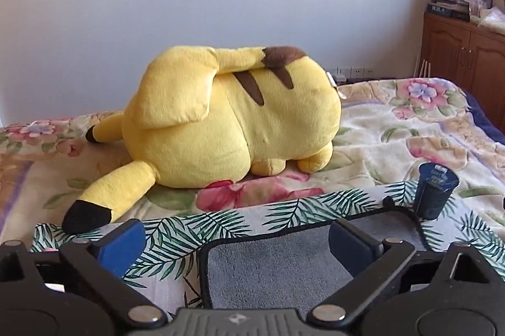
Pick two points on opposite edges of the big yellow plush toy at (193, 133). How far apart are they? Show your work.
Physical size ≈ 21.5 cm
Edges: (171, 48), (207, 185)
Size in the image = √((207 − 171)² + (185 − 48)²) = 142 px
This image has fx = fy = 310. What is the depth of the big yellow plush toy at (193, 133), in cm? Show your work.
Depth = focal length × physical size ÷ size in the image = 310 × 21.5 ÷ 142 = 46.9 cm
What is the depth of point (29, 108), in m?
1.322
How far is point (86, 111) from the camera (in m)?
1.397
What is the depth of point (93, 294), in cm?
6.7
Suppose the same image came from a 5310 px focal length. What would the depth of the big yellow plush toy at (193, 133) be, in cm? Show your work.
Depth = focal length × physical size ÷ size in the image = 5310 × 21.5 ÷ 142 = 804.0 cm
